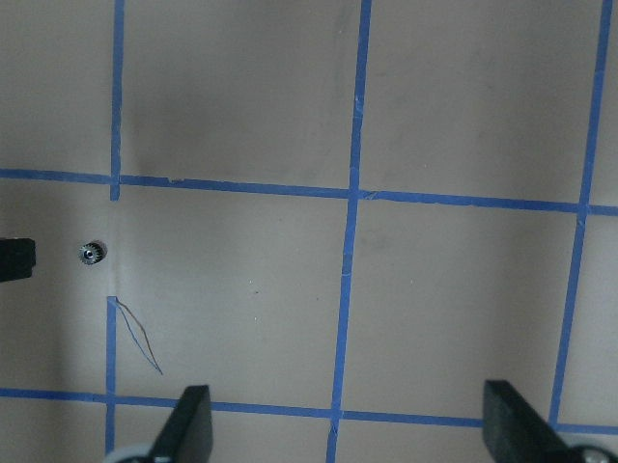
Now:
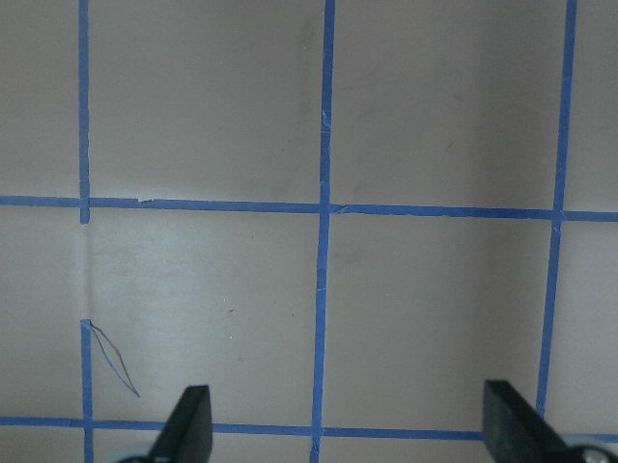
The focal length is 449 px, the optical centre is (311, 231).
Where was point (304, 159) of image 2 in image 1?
[335, 144]
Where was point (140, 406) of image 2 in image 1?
[163, 383]
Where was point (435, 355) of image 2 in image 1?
[457, 343]
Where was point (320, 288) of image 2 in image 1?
[345, 273]
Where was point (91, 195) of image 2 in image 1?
[122, 172]
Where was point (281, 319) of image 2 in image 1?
[306, 302]
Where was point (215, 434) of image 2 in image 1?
[236, 413]
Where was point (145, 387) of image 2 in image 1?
[168, 364]
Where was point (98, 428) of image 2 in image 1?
[120, 404]
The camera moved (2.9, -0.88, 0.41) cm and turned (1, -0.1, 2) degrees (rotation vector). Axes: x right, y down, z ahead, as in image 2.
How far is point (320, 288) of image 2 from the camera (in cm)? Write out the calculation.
In image 1: (345, 273)
Lens distortion: small
Corrected for the turn = (345, 273) rotated by (-1, 0.1, -2) degrees = (347, 280)
Parallax in x = 347 - 320 = 27 px
Pixels from centre = 347 - 311 = 36 px
Depth = (focal length * move right - pixels from centre * move ahead) / parallax = (449 * 2.9 - 36 * 0.41) / 27 = (1302.1 - 14.76) / 27 = 1287.34 / 27 = 47.7 cm
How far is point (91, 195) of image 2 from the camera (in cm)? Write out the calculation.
In image 1: (122, 172)
Lens distortion: small
Corrected for the turn = (122, 172) rotated by (-1, 0.1, -2) degrees = (121, 187)
Parallax in x = 121 - 91 = 30 px
Pixels from centre = 121 - 311 = -190 px
Depth = (focal length * move right - pixels from centre * move ahead) / parallax = (449 * 2.9 - (-190) * 0.41) / 30 = (1302.1 - (-77.9)) / 30 = 1380 / 30 = 46.0 cm
